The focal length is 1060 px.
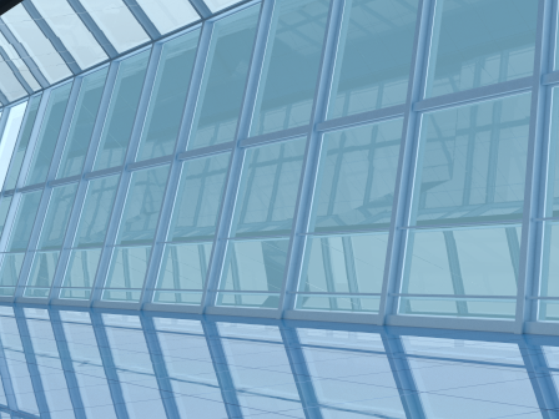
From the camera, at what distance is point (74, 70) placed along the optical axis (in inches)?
850

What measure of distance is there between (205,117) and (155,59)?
20955 millimetres

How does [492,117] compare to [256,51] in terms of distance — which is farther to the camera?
[492,117]

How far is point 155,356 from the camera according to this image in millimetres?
9531

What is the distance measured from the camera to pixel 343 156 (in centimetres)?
4378

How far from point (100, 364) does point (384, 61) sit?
38.8 m

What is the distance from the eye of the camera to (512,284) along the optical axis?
49.1 m

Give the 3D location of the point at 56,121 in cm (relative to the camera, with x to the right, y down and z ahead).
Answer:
(-875, -330, 4226)

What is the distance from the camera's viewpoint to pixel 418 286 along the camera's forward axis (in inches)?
1800

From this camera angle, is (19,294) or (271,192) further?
(271,192)

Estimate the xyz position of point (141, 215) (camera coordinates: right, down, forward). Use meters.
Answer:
(-4.78, 0.16, 38.26)

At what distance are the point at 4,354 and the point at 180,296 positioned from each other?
27686mm

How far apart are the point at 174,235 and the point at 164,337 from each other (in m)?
26.9

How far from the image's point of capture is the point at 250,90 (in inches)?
623

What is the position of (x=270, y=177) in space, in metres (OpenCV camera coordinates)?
(-0.35, -1.21, 41.14)

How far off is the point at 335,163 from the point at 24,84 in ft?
73.9

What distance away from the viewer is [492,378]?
7.13 meters

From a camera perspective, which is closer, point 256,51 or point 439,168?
point 256,51

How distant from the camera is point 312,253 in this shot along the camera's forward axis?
41.8m

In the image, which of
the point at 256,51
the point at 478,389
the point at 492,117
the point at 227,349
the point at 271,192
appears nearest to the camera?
the point at 478,389

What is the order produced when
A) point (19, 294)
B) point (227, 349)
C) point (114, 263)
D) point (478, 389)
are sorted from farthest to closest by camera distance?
point (114, 263), point (19, 294), point (227, 349), point (478, 389)

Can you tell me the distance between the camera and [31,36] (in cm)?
1496

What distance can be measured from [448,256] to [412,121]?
116 feet
